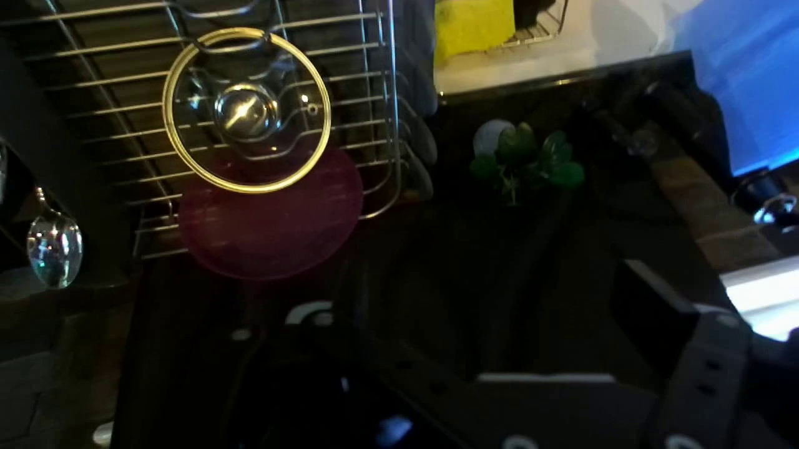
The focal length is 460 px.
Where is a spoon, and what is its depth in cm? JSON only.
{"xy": [54, 249], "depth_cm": 39.5}
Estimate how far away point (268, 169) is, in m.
0.482
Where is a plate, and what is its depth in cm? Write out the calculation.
Pixel: (274, 231)
Opposite edges: (184, 244), (362, 197)
Size in pixels = √((362 - 184)² + (244 - 197)²) = 184 px
Physical size ≈ 18.0 cm
Depth = focal length · physical size / size in pixels = 460 · 18.0 / 184 = 45.0 cm
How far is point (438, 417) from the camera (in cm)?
7.6
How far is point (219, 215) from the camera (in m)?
0.477
